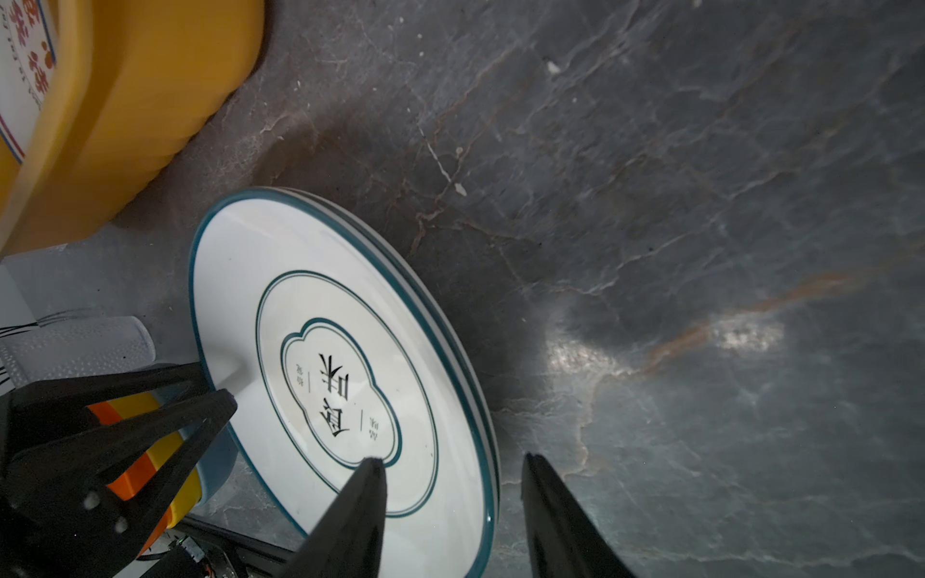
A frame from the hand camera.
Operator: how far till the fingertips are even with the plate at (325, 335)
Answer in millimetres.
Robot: The plate at (325, 335): 75 millimetres.
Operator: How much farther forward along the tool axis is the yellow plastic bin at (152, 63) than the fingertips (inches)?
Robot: Approx. 2.9 inches.
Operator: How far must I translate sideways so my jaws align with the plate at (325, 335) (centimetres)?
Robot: Probably 6.2 centimetres to the left.
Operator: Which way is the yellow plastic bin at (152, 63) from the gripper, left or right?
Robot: I'm going with left.
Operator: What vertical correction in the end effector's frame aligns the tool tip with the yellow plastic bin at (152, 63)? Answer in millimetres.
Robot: It's 102 millimetres up.
